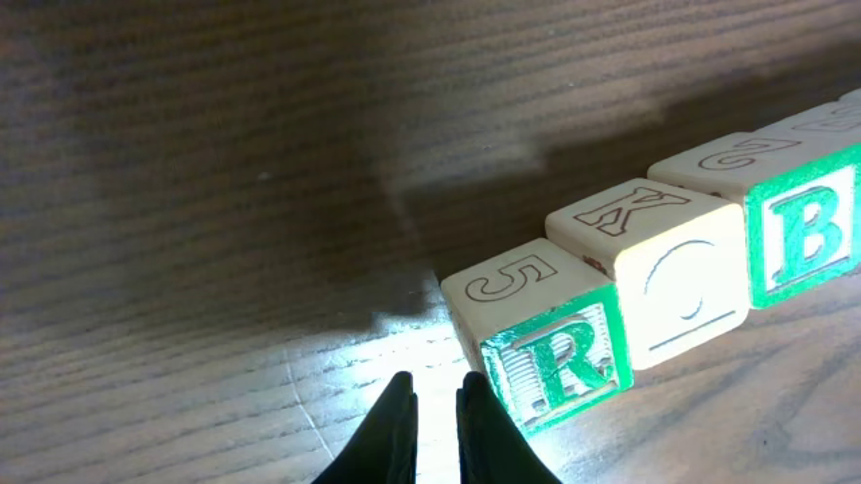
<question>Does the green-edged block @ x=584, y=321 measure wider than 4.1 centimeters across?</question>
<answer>No.</answer>
